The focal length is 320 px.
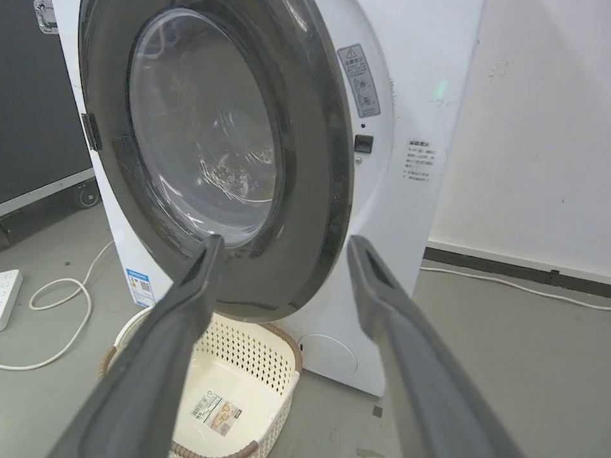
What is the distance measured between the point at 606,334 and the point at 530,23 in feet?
2.44

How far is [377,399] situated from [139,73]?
705 millimetres

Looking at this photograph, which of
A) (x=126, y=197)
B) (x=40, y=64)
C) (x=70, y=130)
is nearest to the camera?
(x=126, y=197)

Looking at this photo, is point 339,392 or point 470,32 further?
point 339,392

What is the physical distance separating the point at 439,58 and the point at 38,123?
1245mm

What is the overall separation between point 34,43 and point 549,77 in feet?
4.76

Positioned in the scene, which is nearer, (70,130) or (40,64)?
(40,64)

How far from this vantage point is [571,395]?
2.111 ft

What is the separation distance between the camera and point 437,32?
0.31m

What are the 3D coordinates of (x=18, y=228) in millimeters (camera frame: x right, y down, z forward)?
(-1128, -1, 1118)

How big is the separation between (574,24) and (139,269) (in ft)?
3.52

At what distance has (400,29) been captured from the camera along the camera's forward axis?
322 mm

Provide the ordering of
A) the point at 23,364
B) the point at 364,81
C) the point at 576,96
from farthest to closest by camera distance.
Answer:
the point at 576,96
the point at 23,364
the point at 364,81

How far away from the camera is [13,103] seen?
34.73 inches

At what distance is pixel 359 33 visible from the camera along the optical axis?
34.7cm

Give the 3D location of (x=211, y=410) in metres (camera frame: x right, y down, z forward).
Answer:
(-0.175, 0.340, 0.570)

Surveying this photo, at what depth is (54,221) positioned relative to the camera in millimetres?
1182

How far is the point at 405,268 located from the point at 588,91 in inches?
25.88

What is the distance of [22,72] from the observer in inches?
34.96

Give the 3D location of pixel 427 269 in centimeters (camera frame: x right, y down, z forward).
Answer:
(36.7, 12.3, 98.3)

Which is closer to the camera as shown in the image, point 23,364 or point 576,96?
point 23,364

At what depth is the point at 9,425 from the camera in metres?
0.51

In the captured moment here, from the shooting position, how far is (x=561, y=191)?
81.6 centimetres
